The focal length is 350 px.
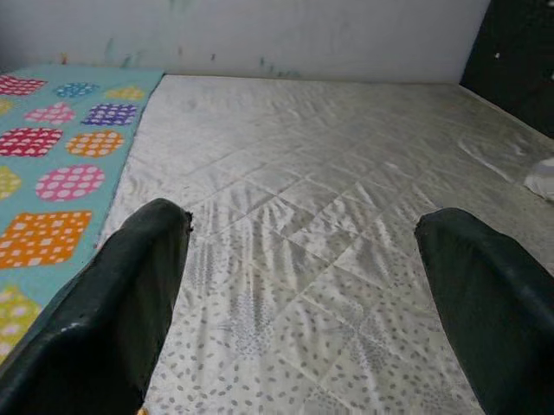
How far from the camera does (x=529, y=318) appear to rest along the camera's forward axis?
0.062 m

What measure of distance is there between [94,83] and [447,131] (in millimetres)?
1133

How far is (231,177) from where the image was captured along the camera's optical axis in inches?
30.68

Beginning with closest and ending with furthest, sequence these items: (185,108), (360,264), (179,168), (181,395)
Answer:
(181,395) < (360,264) < (179,168) < (185,108)

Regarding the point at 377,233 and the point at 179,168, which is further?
the point at 179,168

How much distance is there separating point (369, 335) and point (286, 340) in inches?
4.58

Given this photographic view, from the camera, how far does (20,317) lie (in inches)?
18.39

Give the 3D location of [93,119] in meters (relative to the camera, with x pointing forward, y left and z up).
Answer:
(0.944, 0.497, 0.227)

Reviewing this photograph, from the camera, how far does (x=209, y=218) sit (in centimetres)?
66.1

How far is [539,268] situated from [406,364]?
1.474 ft

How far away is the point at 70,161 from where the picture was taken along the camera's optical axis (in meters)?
0.785

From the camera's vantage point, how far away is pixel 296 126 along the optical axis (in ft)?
3.355

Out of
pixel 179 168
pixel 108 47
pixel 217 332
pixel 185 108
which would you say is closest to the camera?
pixel 217 332

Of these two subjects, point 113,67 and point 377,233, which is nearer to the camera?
point 377,233

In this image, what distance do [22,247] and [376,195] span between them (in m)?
0.666

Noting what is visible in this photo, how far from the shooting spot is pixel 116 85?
1.147m

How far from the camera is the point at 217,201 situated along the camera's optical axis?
2.323ft

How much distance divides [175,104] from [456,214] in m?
1.101

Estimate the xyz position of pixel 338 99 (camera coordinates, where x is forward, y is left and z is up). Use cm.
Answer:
(123.6, -21.3, 36.6)

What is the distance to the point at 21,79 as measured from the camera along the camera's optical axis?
1095 mm

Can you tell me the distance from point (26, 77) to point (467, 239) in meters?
1.397

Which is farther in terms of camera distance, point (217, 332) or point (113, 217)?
point (113, 217)

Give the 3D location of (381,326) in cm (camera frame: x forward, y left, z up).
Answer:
(50.0, -14.6, -17.4)
